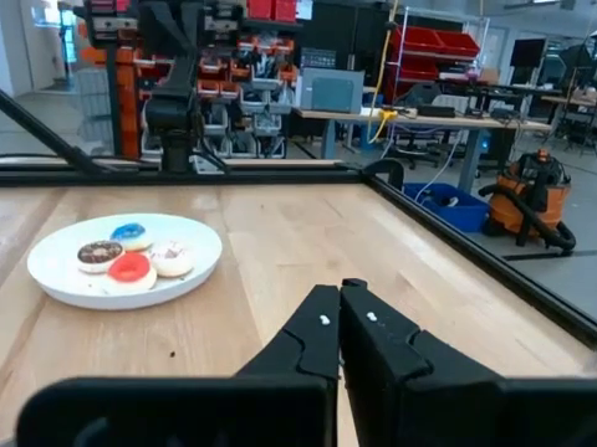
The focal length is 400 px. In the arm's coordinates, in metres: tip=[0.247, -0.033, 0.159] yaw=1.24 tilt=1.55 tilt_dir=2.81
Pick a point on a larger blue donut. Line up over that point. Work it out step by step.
Larger blue donut: pixel (128, 231)
Going straight down, the gripper lands: below the picture
Error right in the picture ~ -0.206 m
Error up in the picture ~ 0.343 m
Picture right, in the arm's axes = (cos(yaw), sin(yaw)) = (cos(1.24), sin(1.24)) = (0.325, 0.946)
Picture up, in the arm's axes = (-sin(yaw), cos(yaw)) = (-0.946, 0.325)
Move = error right * picture right + error up * picture up = -0.206 * (0.325, 0.946) + 0.343 * (-0.946, 0.325) = (-0.391, -0.083) m
Goal = tip + move = (0.247, -0.033) + (-0.391, -0.083) = (-0.144, -0.116) m
Distance to move = sqrt((-0.391)**2 + (-0.083)**2) = 0.400 m
Lined up to begin with (within 0.02 m)? 0.400 >= 0.02, so no
